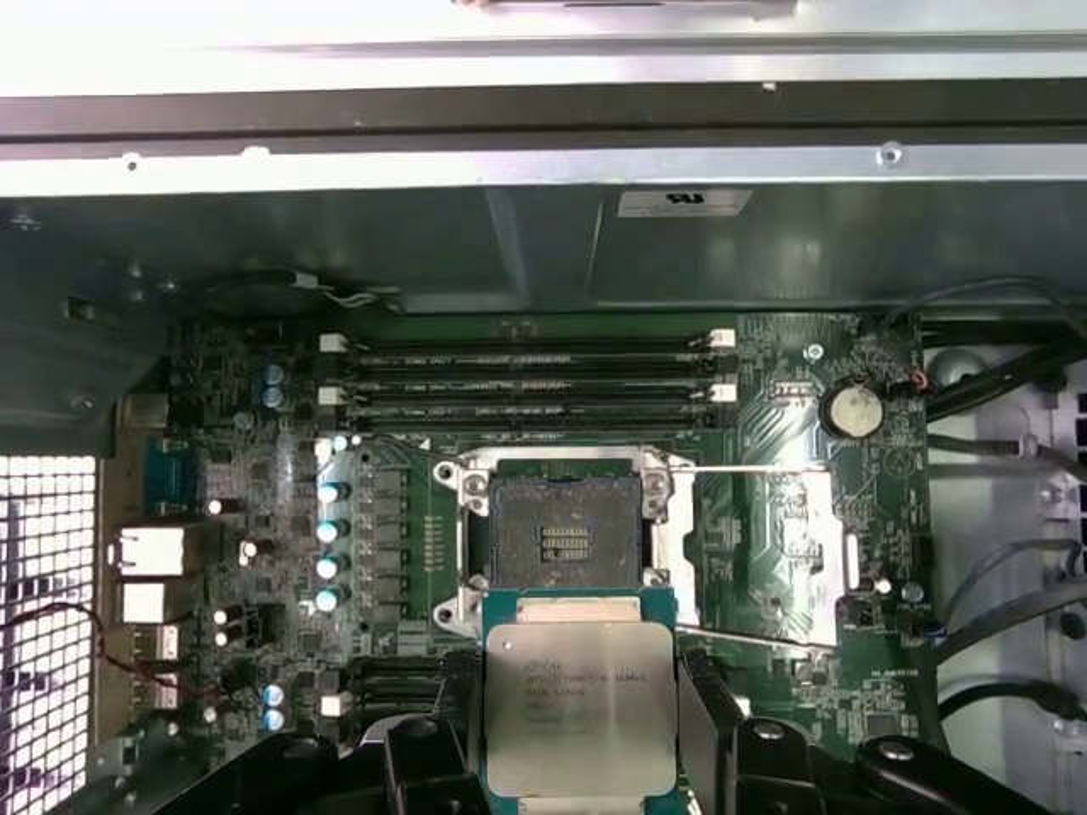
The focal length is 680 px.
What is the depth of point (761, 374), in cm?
26.7
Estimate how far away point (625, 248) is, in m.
0.195
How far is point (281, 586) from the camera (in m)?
0.265
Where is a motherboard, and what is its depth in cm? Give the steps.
Position in the image: (386, 467)
Opposite edges: (216, 536), (928, 530)
Size in pixels = √((928 - 216)² + (536 - 530)²) = 712 px
Actual size ≈ 28.0 cm
Distance from the camera = focal length × actual size / size in pixels = 680 × 28.0 / 712 = 26.7 cm
